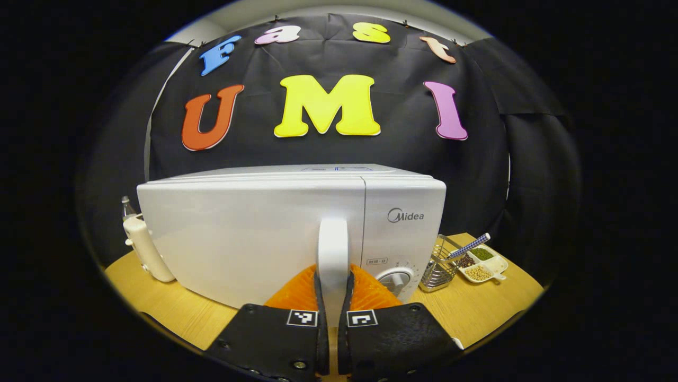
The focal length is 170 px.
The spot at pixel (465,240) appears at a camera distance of 39.0 centimeters.
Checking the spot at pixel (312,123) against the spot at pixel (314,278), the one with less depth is the spot at pixel (314,278).
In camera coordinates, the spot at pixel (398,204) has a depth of 11.5 centimeters.
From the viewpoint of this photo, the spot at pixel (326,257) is 10.0 centimeters away.
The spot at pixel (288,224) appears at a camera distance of 11.6 centimeters.
